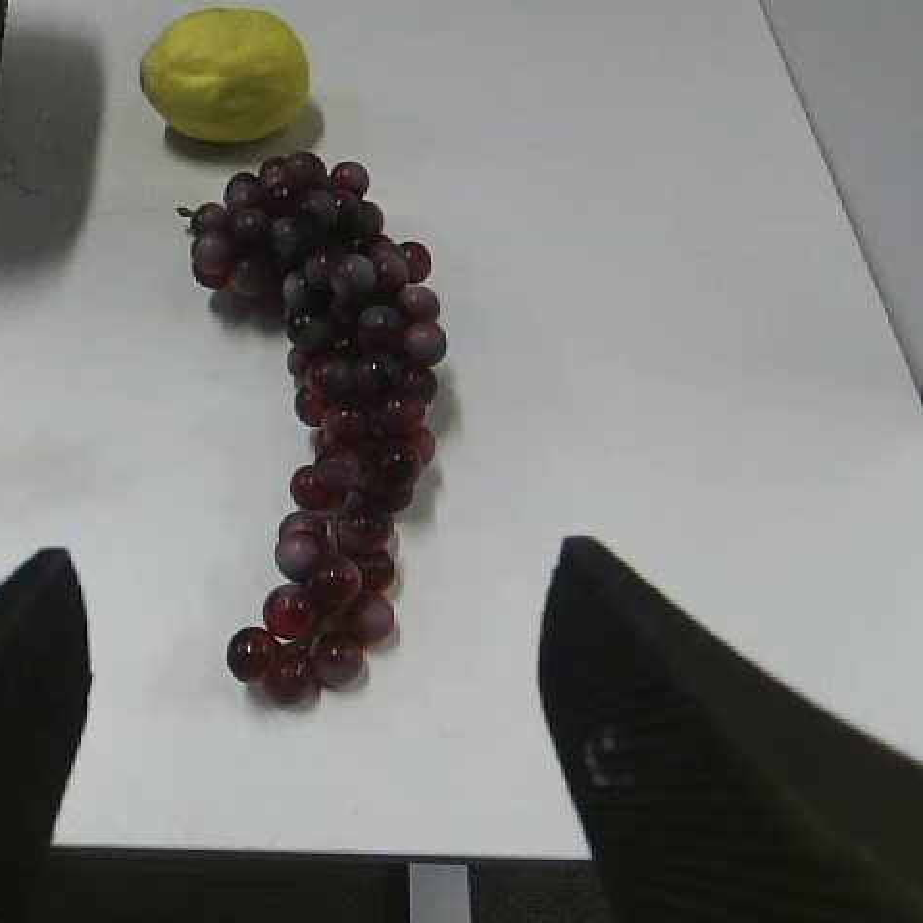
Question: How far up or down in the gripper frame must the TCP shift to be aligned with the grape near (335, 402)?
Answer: down by 7.4 cm

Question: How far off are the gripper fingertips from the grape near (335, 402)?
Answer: 25.8 cm

